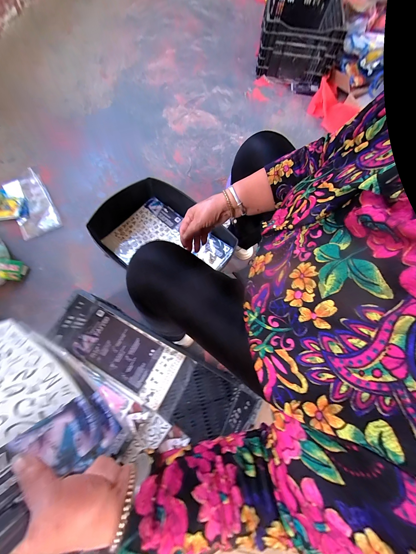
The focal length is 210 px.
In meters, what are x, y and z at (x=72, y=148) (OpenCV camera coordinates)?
(-0.636, -0.606, 0.943)

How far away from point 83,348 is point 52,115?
1.094m

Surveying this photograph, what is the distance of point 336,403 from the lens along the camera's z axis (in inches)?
5.87

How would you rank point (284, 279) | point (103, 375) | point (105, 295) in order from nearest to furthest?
point (284, 279) < point (103, 375) < point (105, 295)

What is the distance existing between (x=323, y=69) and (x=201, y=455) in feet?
5.775

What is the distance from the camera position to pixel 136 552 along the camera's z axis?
0.197 m

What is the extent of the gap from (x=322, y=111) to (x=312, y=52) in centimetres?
29.4

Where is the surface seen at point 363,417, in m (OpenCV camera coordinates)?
(0.094, 0.084, 0.132)

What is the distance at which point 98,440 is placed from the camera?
0.841ft

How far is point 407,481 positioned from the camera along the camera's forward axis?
0.118 m

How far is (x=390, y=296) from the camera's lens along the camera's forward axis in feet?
0.479

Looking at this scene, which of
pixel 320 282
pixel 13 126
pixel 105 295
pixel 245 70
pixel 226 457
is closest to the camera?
pixel 320 282

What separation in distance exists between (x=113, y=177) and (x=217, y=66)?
0.977 metres

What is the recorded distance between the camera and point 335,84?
1.141 m

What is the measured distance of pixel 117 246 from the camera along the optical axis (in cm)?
77.7

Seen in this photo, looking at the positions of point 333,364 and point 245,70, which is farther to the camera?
point 245,70

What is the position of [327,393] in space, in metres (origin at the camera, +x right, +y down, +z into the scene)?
(0.088, 0.085, 0.161)

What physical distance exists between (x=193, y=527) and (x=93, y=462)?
0.123m

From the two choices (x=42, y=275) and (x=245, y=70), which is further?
(x=245, y=70)

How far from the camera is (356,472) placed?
141 mm

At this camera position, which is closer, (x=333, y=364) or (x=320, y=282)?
(x=333, y=364)

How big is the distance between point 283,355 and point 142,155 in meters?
1.167

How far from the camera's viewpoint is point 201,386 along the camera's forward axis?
2.360 ft
